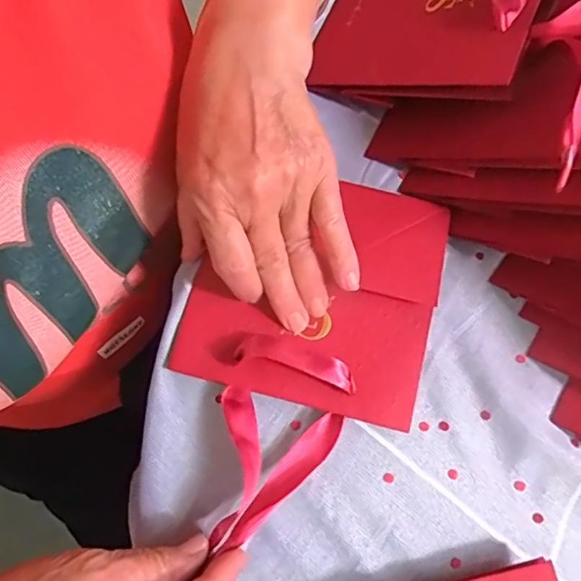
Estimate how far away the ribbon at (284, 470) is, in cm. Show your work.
Edge pixels: (289, 338), (210, 556)
Actual span ≈ 12.2 cm
Span in pixels = √((289 - 210)² + (556 - 338)²) = 232 px
Focal length ≈ 500 px
Depth = focal length × actual span / span in pixels = 500 × 12.2 / 232 = 26.3 cm
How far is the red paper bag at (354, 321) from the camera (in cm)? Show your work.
Edge pixels: (200, 264), (430, 325)
Actual span ≈ 13.8 cm
Span in pixels = √((430 - 200)² + (325 - 264)²) = 238 px
Depth = focal length × actual span / span in pixels = 500 × 13.8 / 238 = 29.0 cm
